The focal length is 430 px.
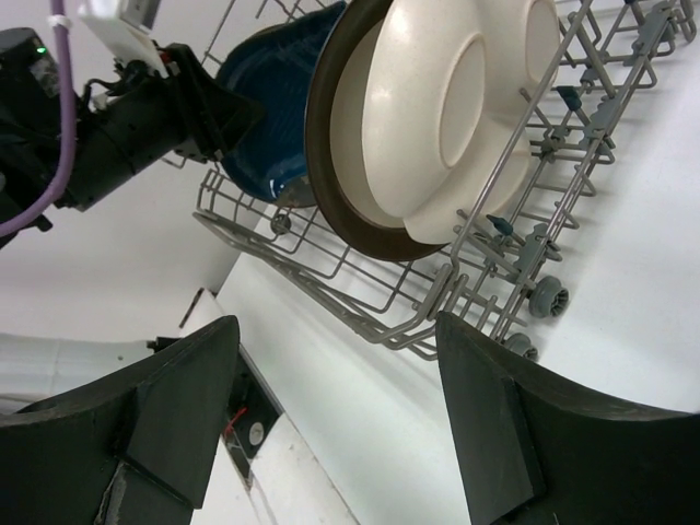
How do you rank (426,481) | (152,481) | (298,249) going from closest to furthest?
(152,481) → (426,481) → (298,249)

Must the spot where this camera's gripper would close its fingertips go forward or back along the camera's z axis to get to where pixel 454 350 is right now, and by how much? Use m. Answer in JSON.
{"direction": "back", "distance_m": 0.028}

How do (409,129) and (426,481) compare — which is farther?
(426,481)

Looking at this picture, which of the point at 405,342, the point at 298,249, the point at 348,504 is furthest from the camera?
the point at 298,249

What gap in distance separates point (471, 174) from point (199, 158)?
24.1 cm

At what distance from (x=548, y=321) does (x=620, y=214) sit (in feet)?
0.344

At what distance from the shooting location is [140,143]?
1.117ft

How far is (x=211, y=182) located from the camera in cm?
65.7

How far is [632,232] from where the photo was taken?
341 mm

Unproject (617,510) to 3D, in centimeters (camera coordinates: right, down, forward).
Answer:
(3.3, 3.0, 5.3)

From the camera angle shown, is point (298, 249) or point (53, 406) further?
point (298, 249)

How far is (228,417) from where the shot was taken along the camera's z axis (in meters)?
0.629

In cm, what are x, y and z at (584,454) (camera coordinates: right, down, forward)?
(2.9, 2.4, 5.3)

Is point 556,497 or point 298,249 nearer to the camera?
point 556,497

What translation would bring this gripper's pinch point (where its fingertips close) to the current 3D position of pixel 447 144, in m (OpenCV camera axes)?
(0.065, -0.094, 0.119)

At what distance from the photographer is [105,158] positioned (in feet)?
1.066

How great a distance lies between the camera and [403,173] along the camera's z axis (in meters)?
0.271

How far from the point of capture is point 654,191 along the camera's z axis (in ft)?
1.117

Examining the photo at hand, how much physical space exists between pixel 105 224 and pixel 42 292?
0.155 meters

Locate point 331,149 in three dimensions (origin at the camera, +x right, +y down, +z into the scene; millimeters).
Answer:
(-14, -80, 299)

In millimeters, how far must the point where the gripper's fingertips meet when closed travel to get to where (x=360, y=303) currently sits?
378

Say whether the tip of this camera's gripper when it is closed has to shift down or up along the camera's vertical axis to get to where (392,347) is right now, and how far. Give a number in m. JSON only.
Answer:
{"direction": "down", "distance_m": 0.037}

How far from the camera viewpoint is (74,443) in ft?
0.202

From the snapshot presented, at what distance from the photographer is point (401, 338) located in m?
0.286

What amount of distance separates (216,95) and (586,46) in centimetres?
29.0

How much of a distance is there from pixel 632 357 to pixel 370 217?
0.711 feet

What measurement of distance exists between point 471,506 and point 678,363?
10.41 inches
